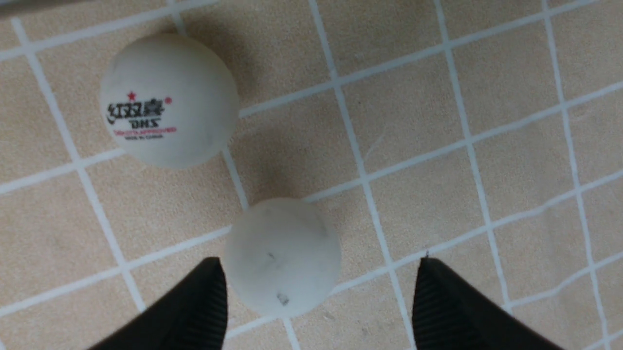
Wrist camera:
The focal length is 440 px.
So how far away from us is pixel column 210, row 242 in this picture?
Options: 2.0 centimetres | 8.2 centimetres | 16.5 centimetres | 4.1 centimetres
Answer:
16.5 centimetres
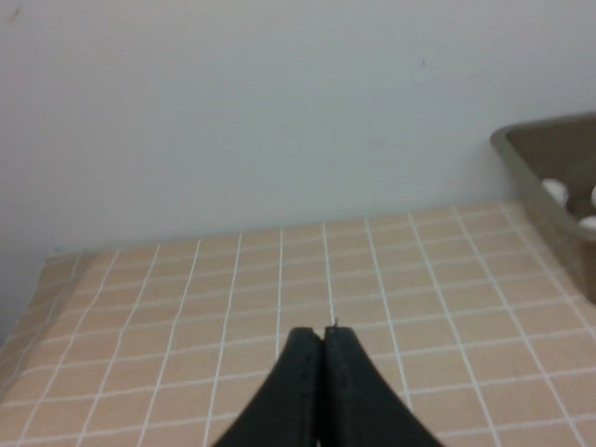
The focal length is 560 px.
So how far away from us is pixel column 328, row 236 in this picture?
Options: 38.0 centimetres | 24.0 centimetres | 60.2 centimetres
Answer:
60.2 centimetres
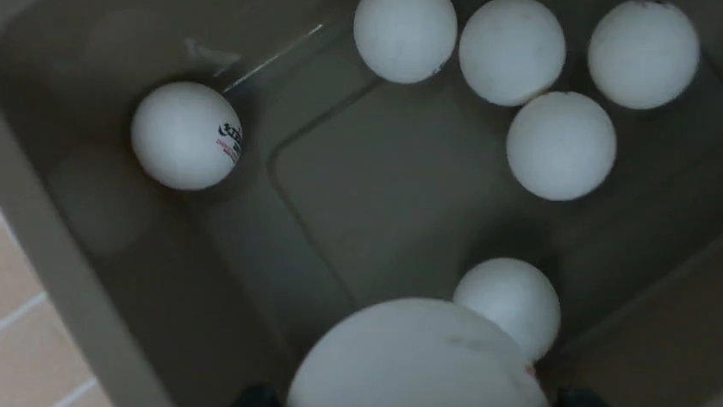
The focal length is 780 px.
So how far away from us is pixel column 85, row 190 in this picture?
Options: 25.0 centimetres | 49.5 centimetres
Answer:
25.0 centimetres
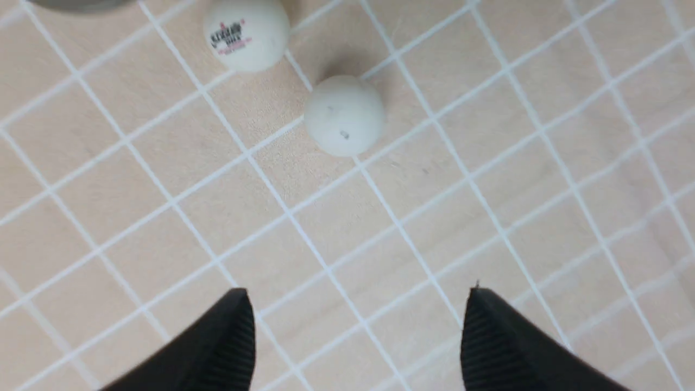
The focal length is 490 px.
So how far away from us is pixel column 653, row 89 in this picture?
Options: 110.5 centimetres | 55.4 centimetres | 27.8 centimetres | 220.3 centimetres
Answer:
27.8 centimetres
